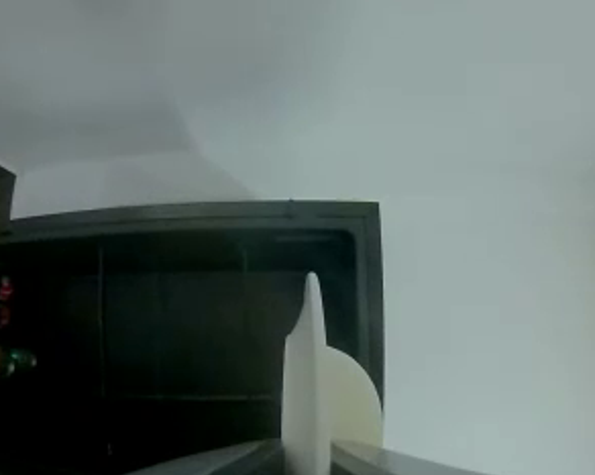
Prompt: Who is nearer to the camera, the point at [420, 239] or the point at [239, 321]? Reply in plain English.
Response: Between the point at [420, 239] and the point at [239, 321], the one that comes first in depth is the point at [239, 321].

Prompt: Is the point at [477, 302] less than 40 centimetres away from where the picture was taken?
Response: no

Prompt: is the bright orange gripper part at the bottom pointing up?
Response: it does point up, but it's white rather than orange.

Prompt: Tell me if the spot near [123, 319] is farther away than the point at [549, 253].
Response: no

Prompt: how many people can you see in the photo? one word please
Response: zero

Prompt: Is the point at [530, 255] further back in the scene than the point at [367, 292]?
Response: yes

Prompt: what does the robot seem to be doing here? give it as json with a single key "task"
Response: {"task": "not certain, maybe reaching toward a dark rectangular compartment"}

